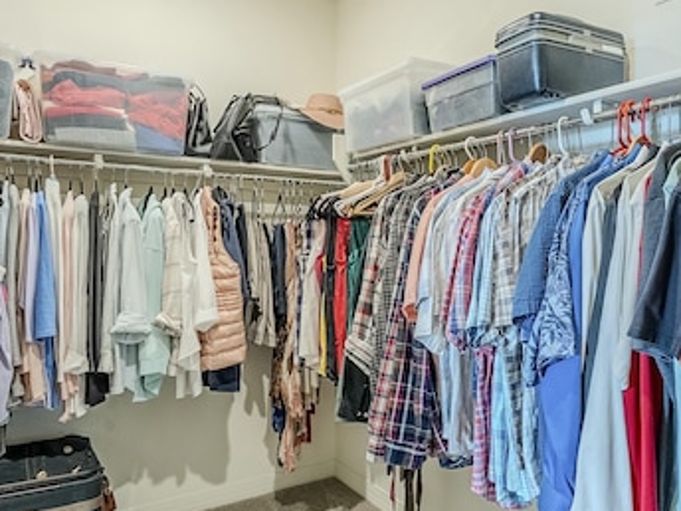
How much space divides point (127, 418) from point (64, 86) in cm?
148

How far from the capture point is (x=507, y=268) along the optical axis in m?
1.44

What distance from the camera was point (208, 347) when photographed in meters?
2.59

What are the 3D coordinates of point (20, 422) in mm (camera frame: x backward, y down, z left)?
(-2843, 694, 1297)

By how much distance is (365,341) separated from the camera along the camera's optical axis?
2032mm

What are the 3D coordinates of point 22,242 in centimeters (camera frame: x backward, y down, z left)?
(-241, -5, 110)

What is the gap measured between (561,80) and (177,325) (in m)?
1.68

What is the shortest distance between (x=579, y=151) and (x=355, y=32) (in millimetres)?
1829

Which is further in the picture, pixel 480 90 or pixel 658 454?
pixel 480 90

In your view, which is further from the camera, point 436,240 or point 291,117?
point 291,117

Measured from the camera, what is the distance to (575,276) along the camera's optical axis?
1.24 m

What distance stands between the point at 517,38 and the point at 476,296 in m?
0.76

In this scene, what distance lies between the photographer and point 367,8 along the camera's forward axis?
3.19m

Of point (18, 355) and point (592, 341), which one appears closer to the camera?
point (592, 341)

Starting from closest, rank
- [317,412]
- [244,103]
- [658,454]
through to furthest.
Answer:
[658,454]
[244,103]
[317,412]

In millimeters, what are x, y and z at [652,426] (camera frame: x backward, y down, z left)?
(-1078, 323, -586)

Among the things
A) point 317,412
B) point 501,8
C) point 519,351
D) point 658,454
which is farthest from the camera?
point 317,412

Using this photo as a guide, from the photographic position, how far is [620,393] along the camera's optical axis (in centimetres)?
111

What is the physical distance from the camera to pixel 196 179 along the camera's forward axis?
308cm

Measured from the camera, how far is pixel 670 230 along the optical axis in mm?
1027

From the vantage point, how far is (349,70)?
3358 millimetres

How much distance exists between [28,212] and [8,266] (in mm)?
200

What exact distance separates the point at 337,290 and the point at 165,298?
2.22ft
